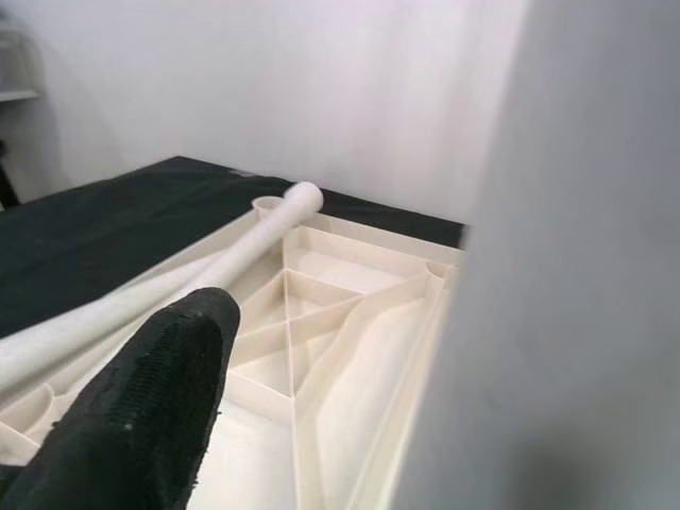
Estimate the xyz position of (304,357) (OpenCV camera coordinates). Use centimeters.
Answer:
(-3.6, 9.4, 39.6)

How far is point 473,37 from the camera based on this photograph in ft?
1.923

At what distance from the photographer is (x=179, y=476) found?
0.225ft

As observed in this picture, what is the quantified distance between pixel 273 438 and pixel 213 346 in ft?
0.860

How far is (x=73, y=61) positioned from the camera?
832 millimetres

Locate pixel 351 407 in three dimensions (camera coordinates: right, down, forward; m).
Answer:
(0.006, 0.122, 0.347)

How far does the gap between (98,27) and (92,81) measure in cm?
10.1

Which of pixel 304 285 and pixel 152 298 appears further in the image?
pixel 304 285

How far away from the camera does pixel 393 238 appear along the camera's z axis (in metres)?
0.573

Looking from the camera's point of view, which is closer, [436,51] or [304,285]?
[304,285]

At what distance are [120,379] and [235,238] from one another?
0.503 meters

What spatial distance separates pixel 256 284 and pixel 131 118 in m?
0.571

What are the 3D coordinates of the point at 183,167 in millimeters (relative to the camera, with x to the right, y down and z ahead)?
(-313, -169, 845)

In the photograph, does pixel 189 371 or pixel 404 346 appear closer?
pixel 189 371

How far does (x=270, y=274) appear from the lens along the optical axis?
51.1 centimetres

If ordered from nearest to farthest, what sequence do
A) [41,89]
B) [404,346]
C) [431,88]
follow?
[404,346] < [431,88] < [41,89]

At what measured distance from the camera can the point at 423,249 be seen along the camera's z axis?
559 mm

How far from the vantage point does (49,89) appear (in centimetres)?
87.3

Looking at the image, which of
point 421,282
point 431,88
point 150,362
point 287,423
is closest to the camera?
point 150,362

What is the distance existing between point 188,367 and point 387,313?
391 millimetres

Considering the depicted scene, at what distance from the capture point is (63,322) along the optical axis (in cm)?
33.0

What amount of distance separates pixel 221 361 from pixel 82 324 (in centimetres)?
30.6

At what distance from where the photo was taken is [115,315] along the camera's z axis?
0.359 meters
